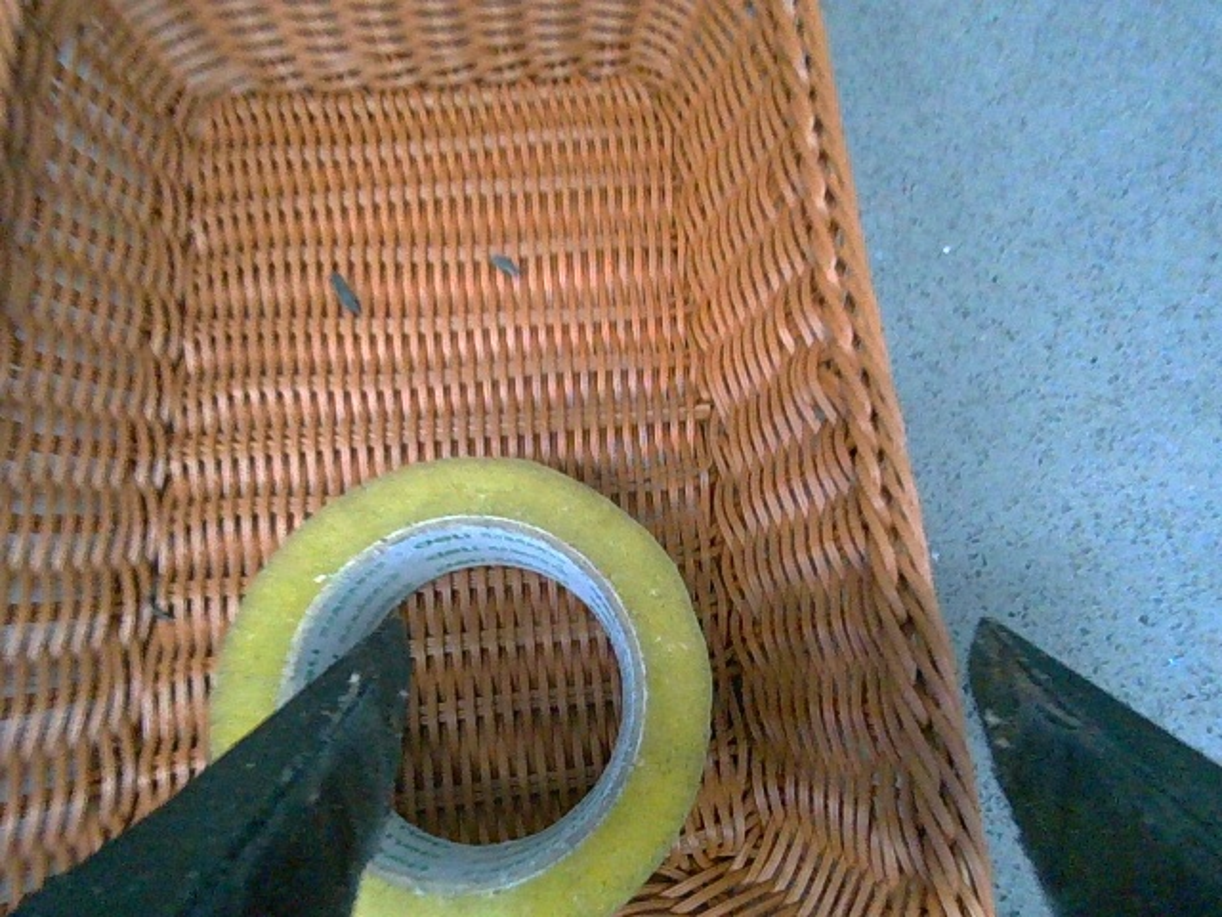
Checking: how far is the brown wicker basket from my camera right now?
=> Maybe 24.3 centimetres.
